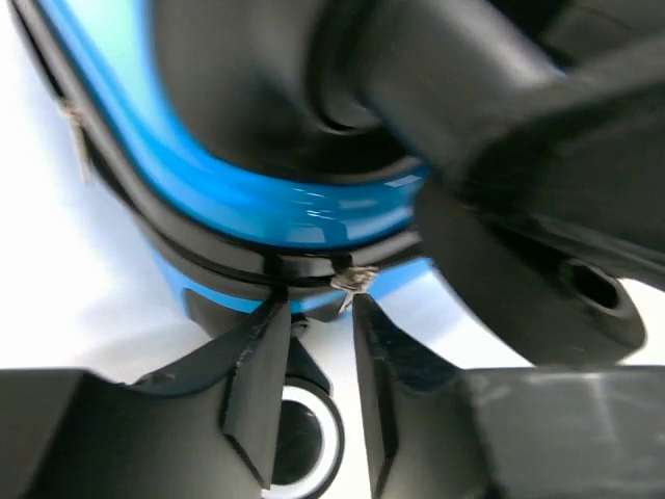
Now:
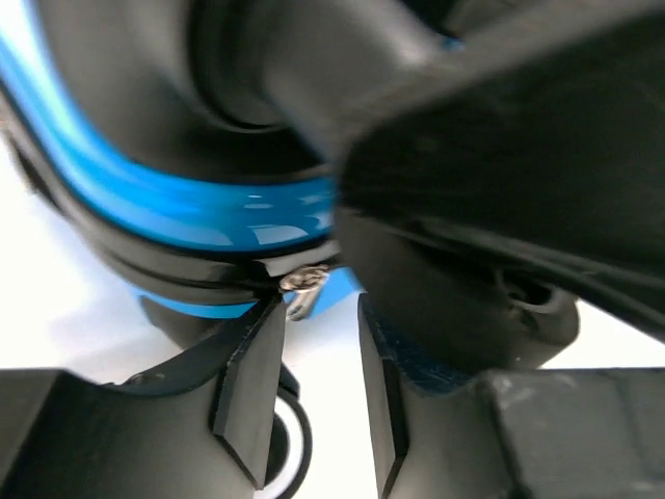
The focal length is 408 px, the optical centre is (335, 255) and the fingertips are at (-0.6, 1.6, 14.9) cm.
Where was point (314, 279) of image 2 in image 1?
[363, 278]
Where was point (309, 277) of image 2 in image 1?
[357, 276]
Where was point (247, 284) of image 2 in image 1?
[294, 280]
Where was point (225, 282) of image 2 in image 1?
[272, 277]
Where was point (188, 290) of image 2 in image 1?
[233, 283]
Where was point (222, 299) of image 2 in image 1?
[262, 295]
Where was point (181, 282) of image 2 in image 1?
[228, 274]
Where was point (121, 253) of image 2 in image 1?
[178, 239]
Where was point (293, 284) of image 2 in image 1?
[341, 282]
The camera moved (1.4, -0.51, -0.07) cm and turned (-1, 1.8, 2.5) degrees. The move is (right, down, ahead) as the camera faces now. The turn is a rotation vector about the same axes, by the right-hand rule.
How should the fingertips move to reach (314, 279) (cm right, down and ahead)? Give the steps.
Match in image 1: (363, 278)
Lens distortion: small
Without the rotation = (363, 278) rotated by (1, -1.8, -2.5) degrees = (351, 270)
Parallax in x = 351 - 314 = 37 px
Pixels from centre = 351 - 335 = 16 px
Depth = (focal length · move right - pixels from centre · move ahead) / parallax = (408 · 1.4 - 16 · (-0.07)) / 37 = (571.2 - (-1.12)) / 37 = 572.32 / 37 = 15.5 cm
Right of the camera = (x - centre x) · depth / focal length = (314 - 335) · 15.5 / 408 = -0.8 cm
Down from the camera = (y - centre y) · depth / focal length = (279 - 255) · 15.5 / 408 = 0.9 cm
From the fingertips = (right, down, depth) - fingertips = (-0.8, 0.9, 15.5) - (-0.6, 1.6, 14.9) = (-0.2, -0.7, 0.6) cm
Between the fingers? maybe
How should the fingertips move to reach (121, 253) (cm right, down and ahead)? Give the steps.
Match in image 1: (178, 239)
Lens distortion: small
Without the rotation = (178, 239) rotated by (1, -1.8, -2.5) degrees = (162, 239)
Parallax in x = 162 - 121 = 41 px
Pixels from centre = 162 - 335 = -173 px
Depth = (focal length · move right - pixels from centre · move ahead) / parallax = (408 · 1.4 - (-173) · (-0.07)) / 41 = (571.2 - 12.11) / 41 = 559.09 / 41 = 13.6 cm
Right of the camera = (x - centre x) · depth / focal length = (121 - 335) · 13.6 / 408 = -7.1 cm
Down from the camera = (y - centre y) · depth / focal length = (253 - 255) · 13.6 / 408 = -0.1 cm
From the fingertips = (right, down, depth) - fingertips = (-7.1, -0.1, 13.6) - (-0.6, 1.6, 14.9) = (-6.5, -1.7, -1.3) cm
Between the fingers? no
